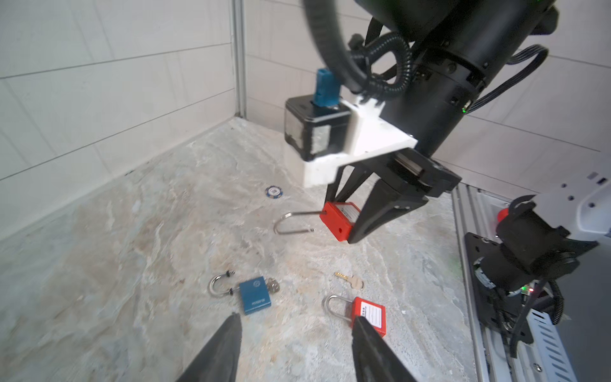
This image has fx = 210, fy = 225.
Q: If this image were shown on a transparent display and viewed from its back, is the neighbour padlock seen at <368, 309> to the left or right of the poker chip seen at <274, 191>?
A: left
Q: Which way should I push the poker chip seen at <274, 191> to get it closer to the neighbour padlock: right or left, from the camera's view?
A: right
